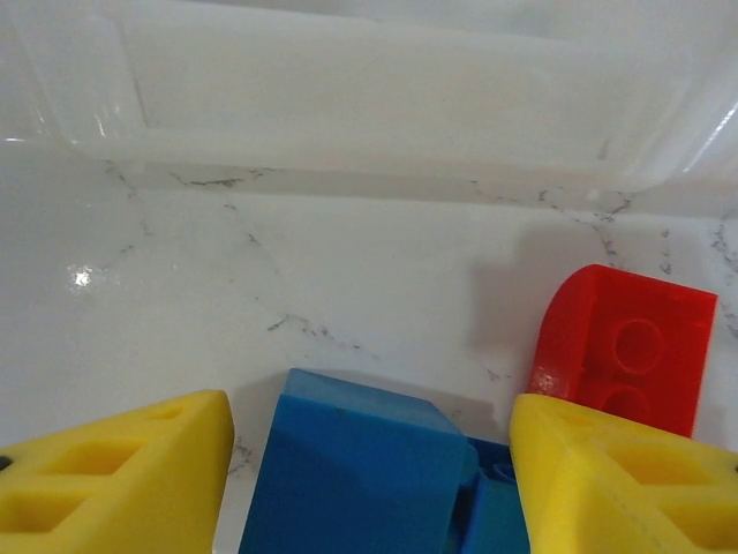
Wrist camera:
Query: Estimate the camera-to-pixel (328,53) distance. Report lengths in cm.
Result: 7 cm
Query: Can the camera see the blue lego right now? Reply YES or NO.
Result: YES
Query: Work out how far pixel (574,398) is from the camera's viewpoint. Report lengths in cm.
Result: 10 cm
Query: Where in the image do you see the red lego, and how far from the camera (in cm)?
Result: (629,347), 10 cm
